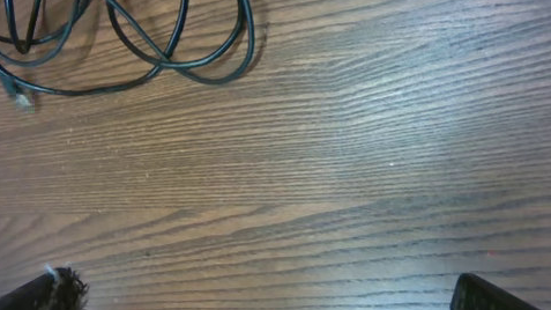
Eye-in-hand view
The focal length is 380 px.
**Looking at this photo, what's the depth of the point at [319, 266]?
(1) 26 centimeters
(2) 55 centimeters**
1

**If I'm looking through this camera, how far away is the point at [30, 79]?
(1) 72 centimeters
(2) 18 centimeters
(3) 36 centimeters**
3

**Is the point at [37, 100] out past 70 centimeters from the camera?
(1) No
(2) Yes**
1

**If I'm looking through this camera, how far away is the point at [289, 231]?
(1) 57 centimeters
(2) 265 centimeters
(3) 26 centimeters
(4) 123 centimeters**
3

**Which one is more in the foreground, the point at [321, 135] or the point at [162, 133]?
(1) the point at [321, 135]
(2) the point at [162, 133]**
1

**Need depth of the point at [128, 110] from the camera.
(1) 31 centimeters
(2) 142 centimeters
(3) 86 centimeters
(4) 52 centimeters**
1

